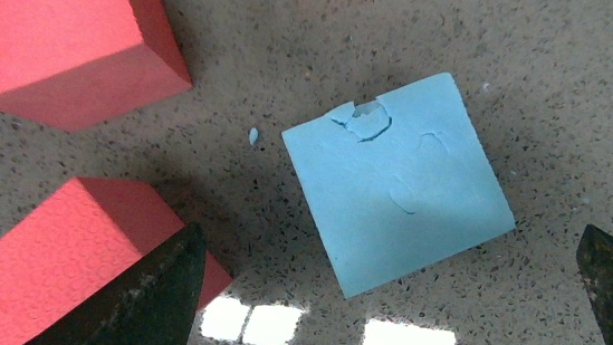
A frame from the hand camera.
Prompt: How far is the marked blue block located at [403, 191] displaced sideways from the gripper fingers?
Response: Best guess: 1.0 centimeters right.

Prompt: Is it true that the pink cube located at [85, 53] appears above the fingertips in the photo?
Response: Yes.

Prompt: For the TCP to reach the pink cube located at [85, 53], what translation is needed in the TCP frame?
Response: Should be 9.2 centimeters left, 2.8 centimeters up and 6.3 centimeters forward.

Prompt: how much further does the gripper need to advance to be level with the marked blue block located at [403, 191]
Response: Something like 4.2 centimeters.

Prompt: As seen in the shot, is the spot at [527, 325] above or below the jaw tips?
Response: In the shot, the spot at [527, 325] is below the jaw tips.

